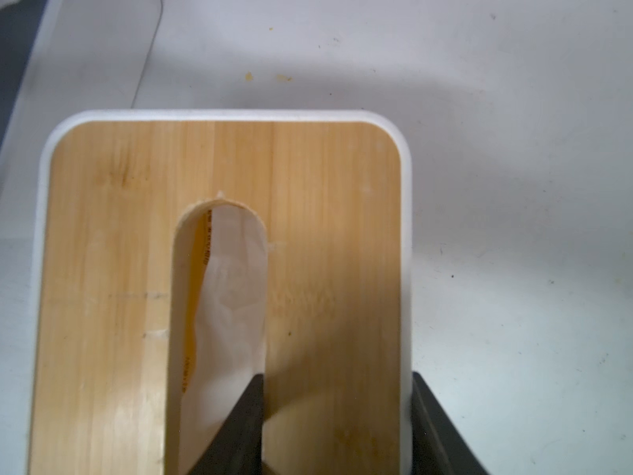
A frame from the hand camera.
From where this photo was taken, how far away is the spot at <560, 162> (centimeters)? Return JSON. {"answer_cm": 18.7}
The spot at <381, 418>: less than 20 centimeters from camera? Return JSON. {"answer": true}
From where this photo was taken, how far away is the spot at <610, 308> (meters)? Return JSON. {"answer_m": 0.186}
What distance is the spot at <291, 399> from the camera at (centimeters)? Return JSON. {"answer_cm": 7.8}
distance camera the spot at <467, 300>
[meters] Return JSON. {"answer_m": 0.189}
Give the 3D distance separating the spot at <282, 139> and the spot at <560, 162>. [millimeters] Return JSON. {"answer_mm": 218}
